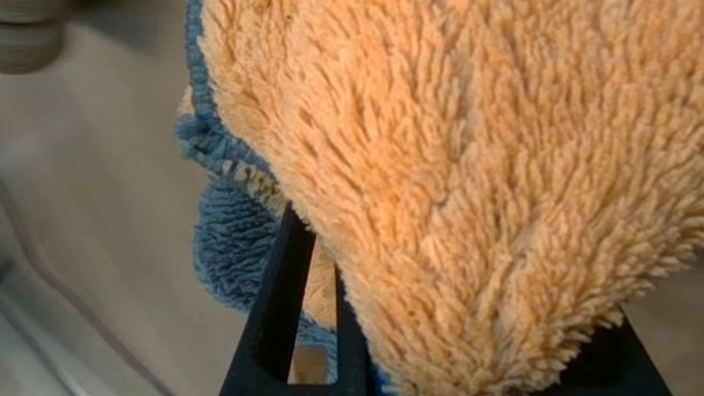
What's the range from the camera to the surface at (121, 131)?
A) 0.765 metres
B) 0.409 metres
B
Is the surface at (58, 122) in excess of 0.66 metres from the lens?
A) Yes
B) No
B
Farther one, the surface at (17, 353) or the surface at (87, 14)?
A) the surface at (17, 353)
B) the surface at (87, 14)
A
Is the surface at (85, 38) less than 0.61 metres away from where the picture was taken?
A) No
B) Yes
B
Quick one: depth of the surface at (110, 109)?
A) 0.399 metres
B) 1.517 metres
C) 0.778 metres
A
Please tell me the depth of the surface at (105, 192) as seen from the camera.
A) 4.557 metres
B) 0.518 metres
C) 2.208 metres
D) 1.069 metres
B
